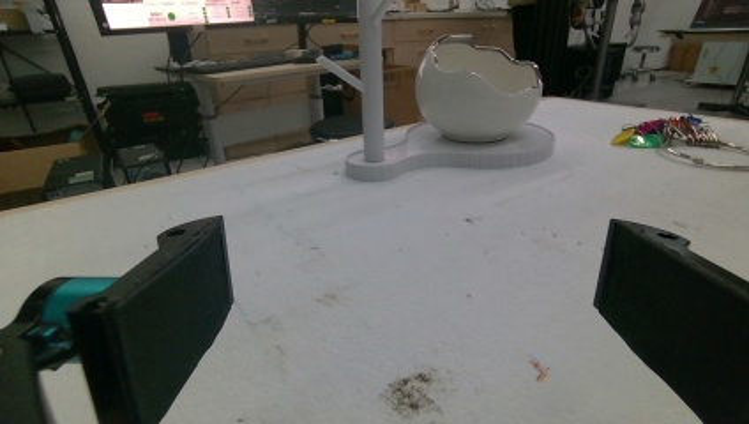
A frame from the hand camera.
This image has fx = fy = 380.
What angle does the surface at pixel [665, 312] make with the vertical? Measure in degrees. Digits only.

4

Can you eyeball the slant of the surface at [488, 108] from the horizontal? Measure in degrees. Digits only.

77

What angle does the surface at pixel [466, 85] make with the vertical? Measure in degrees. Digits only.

2

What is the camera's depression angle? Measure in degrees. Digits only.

27

